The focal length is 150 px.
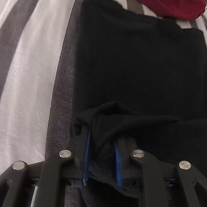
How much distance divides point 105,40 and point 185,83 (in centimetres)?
14.0

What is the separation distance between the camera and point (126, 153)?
79 mm

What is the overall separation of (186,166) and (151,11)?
35.7cm

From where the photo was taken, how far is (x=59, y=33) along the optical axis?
0.691 ft

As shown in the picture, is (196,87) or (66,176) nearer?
(66,176)

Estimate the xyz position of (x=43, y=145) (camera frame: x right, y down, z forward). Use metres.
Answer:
(-0.072, 0.053, 0.169)

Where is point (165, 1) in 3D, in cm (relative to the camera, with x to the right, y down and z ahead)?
(16.9, -26.6, 31.2)

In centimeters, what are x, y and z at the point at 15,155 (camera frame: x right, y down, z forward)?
(-10.4, 6.7, 15.4)

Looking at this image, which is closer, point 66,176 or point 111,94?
point 66,176

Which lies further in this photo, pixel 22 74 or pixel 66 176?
pixel 22 74

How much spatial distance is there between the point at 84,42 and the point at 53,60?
55 millimetres

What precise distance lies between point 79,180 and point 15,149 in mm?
131

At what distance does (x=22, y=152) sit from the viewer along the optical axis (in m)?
0.16

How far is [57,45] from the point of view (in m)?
0.20

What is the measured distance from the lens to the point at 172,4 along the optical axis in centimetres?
31.9

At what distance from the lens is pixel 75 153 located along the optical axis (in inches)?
3.03

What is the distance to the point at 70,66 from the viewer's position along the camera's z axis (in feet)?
0.67

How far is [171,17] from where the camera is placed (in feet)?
1.06

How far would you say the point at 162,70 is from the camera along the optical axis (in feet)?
0.66

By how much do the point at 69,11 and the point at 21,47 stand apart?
0.11 meters

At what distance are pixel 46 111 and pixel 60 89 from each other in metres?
0.04
